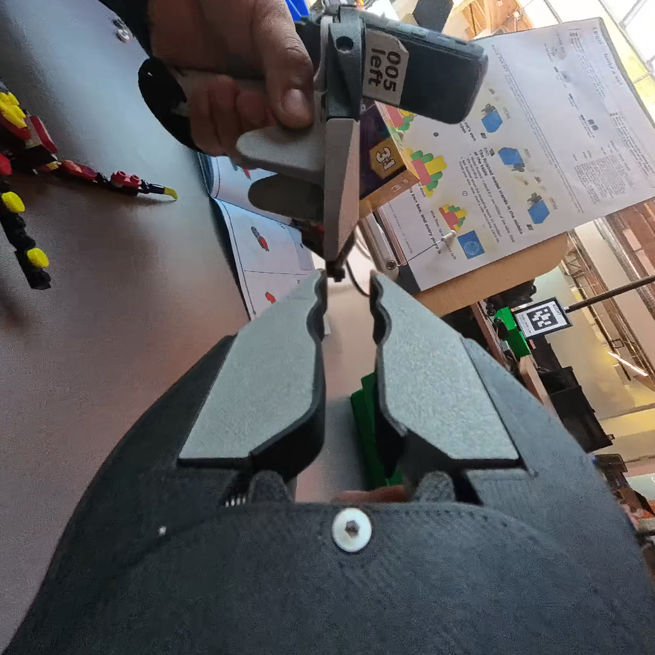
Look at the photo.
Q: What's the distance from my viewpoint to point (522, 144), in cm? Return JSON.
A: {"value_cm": 38.8}
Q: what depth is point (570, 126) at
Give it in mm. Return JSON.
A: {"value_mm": 400}
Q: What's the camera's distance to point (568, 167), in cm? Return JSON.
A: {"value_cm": 38.8}
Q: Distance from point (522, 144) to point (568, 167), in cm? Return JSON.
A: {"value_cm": 6.6}
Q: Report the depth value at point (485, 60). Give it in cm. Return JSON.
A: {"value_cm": 18.5}
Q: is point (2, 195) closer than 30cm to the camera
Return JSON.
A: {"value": true}
